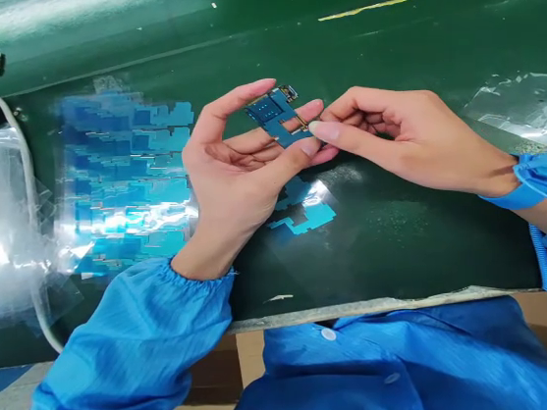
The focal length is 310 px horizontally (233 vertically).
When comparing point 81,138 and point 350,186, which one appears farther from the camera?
point 81,138

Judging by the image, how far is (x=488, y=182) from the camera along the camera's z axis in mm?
190

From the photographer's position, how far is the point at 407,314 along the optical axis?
1.228 ft

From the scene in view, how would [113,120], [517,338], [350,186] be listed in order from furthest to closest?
[517,338] > [113,120] > [350,186]

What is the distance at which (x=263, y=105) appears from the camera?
195mm

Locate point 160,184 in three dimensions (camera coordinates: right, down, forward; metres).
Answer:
(-0.119, -0.031, 0.339)

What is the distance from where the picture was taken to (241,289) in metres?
0.332

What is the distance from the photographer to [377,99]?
0.189m

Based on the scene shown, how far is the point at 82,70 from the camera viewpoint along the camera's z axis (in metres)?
0.352

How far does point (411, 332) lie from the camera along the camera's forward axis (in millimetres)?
335

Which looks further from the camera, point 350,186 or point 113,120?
point 113,120

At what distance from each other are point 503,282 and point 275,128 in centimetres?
26.9

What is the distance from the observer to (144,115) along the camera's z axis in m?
0.334

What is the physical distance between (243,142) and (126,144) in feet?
0.587

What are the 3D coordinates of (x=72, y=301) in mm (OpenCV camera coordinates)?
(-202, 126, 350)

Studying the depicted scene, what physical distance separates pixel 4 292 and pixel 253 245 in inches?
11.23

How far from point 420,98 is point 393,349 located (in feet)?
1.168

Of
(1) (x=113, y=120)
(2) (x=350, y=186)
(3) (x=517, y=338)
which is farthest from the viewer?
(3) (x=517, y=338)

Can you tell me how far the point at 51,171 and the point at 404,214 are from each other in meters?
0.383

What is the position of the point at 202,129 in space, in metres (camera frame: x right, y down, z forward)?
(-0.049, -0.070, 0.212)

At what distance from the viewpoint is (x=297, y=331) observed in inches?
16.60

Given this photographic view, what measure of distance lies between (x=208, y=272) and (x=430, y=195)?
21.6cm
